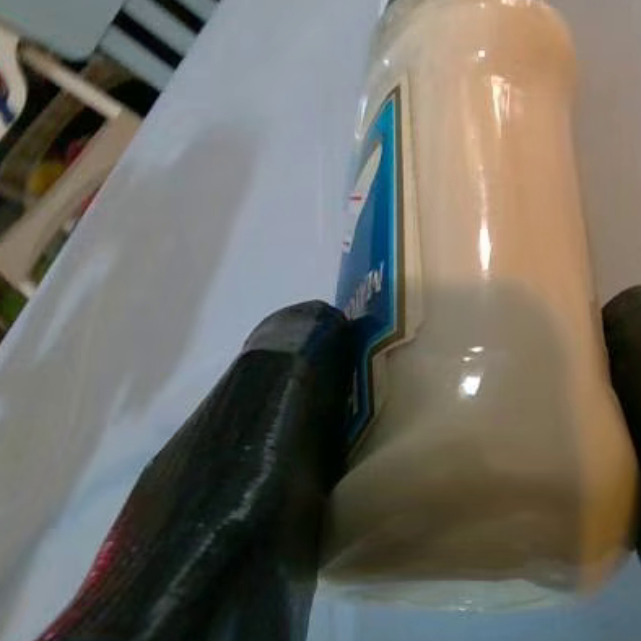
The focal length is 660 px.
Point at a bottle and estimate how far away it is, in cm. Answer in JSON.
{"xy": [487, 493], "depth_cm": 6.8}
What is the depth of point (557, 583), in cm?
7.0
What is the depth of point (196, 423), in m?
0.07
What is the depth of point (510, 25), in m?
0.11
